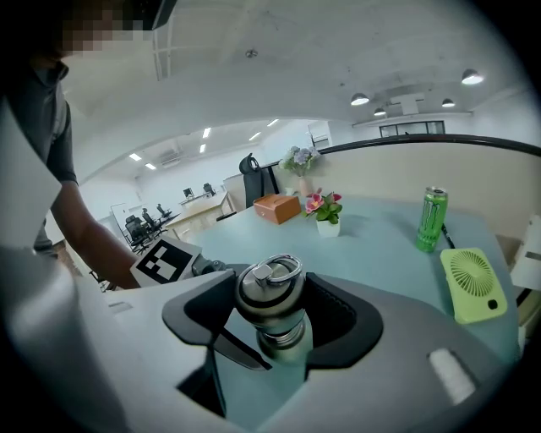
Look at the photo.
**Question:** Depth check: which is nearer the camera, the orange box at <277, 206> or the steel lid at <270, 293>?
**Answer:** Going with the steel lid.

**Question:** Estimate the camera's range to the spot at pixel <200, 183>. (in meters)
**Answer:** Roughly 5.54m from the viewpoint.

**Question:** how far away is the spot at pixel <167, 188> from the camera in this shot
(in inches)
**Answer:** I'd say 192in.

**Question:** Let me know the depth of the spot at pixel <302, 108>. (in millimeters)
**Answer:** I'd say 2949mm.

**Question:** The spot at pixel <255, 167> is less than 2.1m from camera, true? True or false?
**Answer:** true

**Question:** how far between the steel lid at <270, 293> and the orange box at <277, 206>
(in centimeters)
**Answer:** Roughly 47cm.

